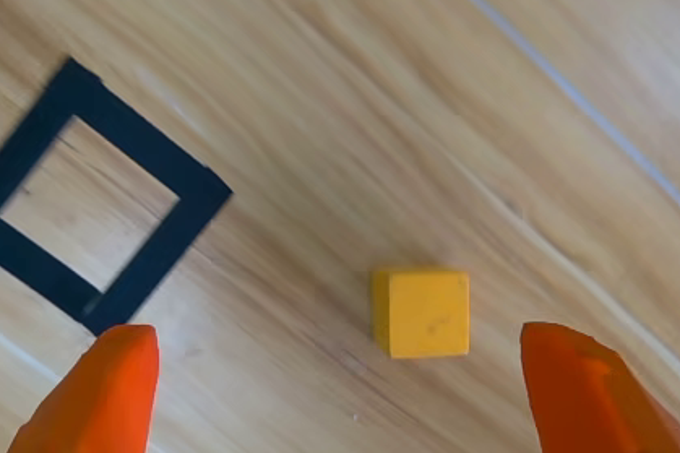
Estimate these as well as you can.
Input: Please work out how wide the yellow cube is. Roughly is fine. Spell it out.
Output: five centimetres
